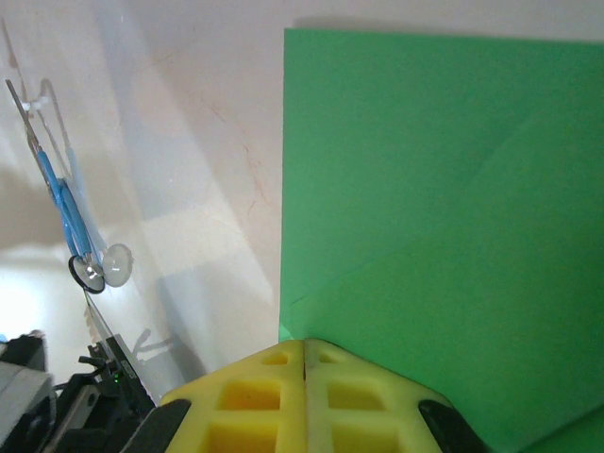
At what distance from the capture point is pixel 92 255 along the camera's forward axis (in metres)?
0.387

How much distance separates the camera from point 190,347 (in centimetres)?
19.9

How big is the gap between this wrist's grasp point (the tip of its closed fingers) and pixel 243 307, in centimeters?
3.9

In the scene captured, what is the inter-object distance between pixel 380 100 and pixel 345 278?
1.39 inches

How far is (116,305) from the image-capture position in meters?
0.394

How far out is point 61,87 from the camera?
302mm

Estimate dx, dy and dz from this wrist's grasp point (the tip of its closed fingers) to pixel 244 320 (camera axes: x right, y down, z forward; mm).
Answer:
(-20, -1, 34)

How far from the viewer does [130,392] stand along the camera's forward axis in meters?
0.406

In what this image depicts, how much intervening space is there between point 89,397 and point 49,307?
542mm

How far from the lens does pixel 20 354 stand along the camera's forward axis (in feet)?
0.434

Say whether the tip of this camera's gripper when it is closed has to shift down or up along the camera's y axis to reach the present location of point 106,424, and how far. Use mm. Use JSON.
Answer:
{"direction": "down", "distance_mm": 75}

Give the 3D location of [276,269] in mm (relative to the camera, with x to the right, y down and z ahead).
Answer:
(-7, 12, 101)

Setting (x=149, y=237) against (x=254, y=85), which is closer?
(x=254, y=85)

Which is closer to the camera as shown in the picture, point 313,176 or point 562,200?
point 562,200

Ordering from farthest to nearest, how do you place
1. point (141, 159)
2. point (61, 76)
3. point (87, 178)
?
point (87, 178)
point (61, 76)
point (141, 159)

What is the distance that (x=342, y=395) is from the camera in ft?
0.238

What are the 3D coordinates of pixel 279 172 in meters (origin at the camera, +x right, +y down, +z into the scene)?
(-0.005, -0.013, 0.087)

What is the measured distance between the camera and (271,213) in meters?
0.095

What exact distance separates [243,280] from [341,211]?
0.189 feet

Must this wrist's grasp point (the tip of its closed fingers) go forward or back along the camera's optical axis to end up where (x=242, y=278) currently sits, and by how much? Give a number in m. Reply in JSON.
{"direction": "forward", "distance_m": 0.026}

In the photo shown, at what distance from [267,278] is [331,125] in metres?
0.052

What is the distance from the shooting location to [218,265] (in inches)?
5.23

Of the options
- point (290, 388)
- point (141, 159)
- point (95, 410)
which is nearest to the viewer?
point (290, 388)

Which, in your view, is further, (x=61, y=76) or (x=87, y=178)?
(x=87, y=178)

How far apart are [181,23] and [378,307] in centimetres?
9.5

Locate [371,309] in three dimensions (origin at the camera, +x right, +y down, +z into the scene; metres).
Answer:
(0.014, 0.016, 0.073)

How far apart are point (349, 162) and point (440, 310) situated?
3.0 cm
